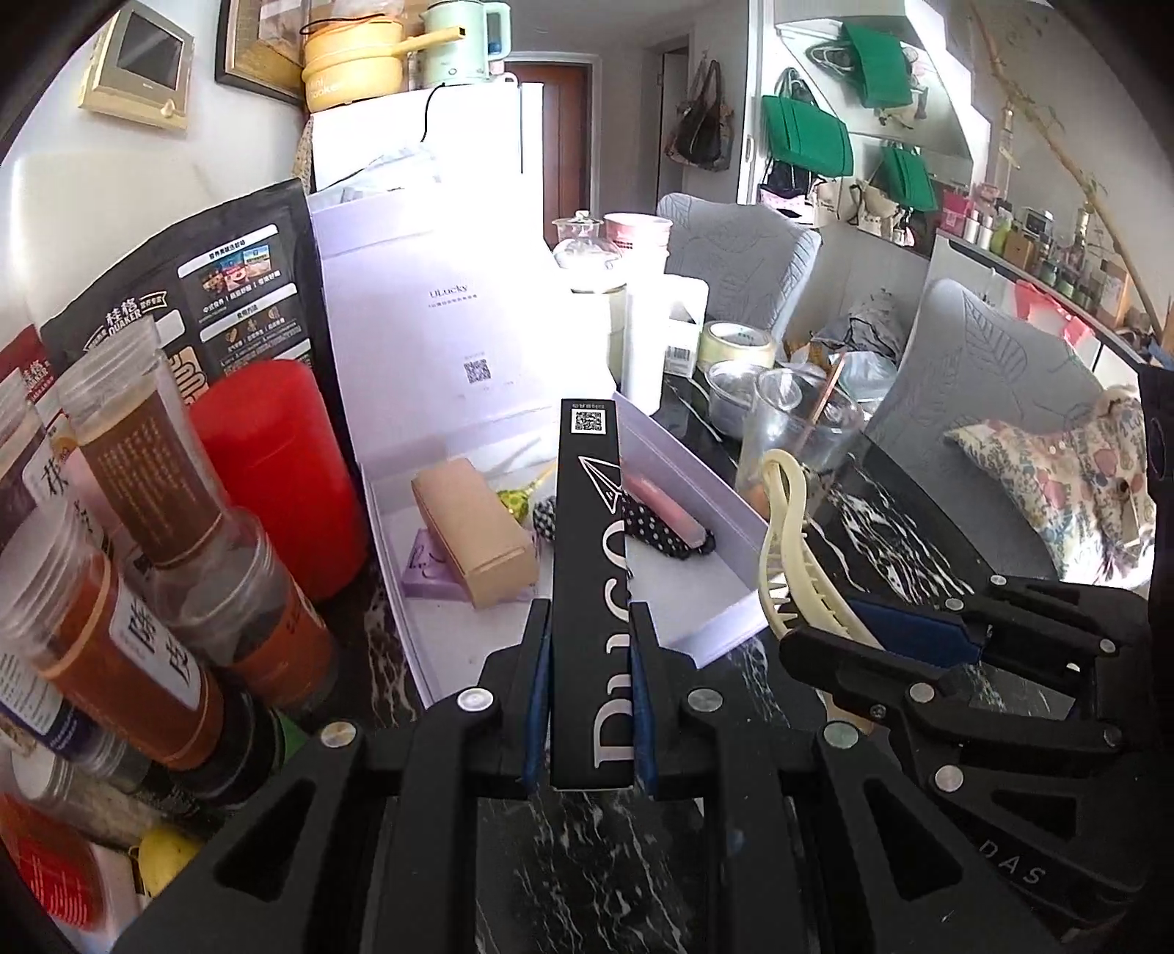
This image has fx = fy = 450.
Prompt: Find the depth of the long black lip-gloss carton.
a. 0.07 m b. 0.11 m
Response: b. 0.11 m

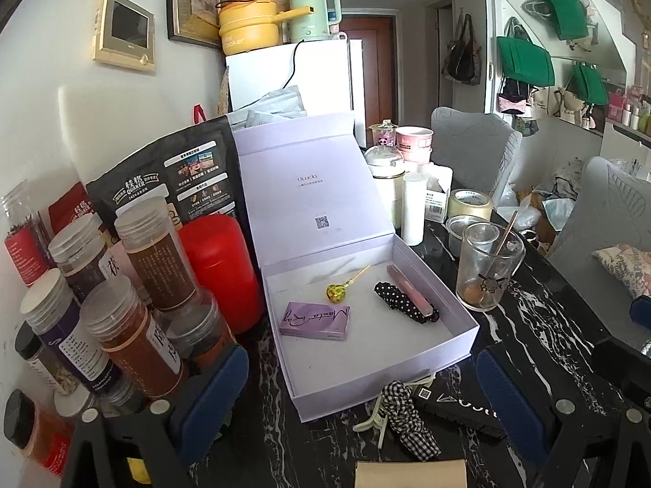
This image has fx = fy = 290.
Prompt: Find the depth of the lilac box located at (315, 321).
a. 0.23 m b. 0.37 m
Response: b. 0.37 m

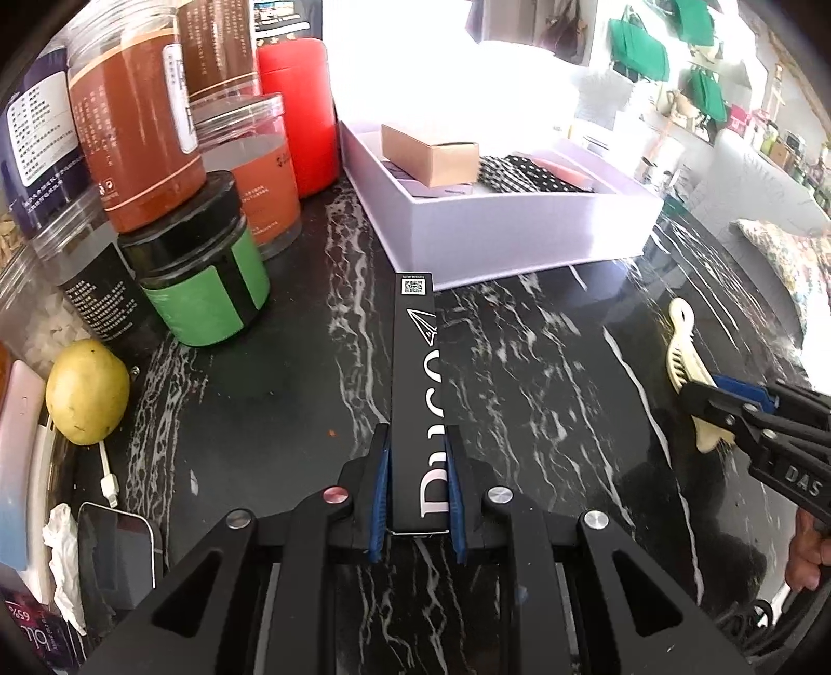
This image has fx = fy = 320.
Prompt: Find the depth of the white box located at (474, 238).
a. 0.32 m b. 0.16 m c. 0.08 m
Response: b. 0.16 m

